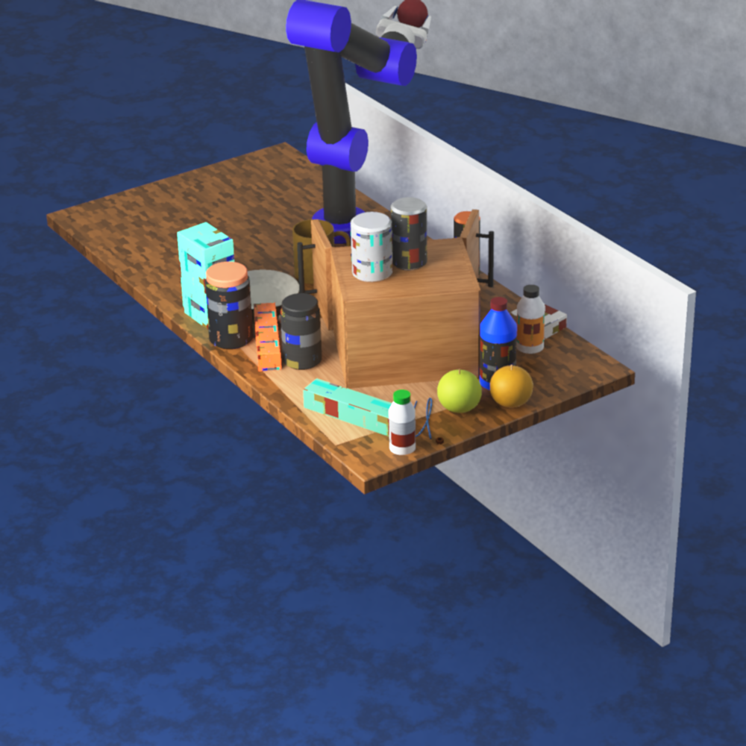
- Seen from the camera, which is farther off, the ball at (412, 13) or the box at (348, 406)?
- The ball
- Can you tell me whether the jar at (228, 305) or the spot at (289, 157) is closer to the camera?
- The jar at (228, 305)
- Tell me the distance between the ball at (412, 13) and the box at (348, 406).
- 1.08 metres
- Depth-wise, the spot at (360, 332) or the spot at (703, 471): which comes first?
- The spot at (360, 332)
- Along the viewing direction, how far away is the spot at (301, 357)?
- 3.74 metres
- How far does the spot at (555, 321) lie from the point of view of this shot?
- 3.84 metres
